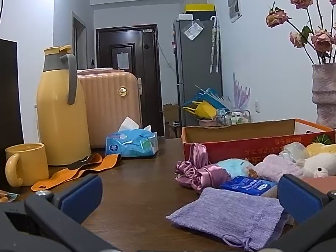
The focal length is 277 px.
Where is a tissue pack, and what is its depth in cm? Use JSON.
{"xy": [131, 142], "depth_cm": 69.0}
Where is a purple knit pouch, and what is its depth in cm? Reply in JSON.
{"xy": [229, 212], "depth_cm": 29.6}
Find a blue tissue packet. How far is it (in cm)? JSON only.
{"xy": [248, 185], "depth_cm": 39.0}
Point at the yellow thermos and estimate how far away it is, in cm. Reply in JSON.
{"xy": [61, 105], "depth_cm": 61.9}
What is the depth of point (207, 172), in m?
0.41
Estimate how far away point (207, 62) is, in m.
3.37
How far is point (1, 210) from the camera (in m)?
0.07
